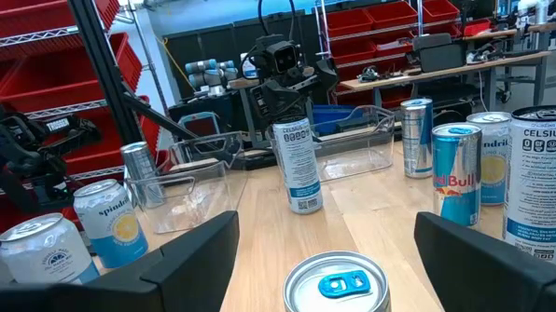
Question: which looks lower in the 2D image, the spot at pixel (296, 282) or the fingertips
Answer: The spot at pixel (296, 282).

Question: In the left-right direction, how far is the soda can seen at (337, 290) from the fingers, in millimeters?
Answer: 12 mm right.

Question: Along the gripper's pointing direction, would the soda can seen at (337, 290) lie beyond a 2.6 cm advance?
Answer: Yep.

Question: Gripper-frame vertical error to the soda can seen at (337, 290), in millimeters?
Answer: 82 mm down.

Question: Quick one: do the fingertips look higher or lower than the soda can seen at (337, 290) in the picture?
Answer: Higher.

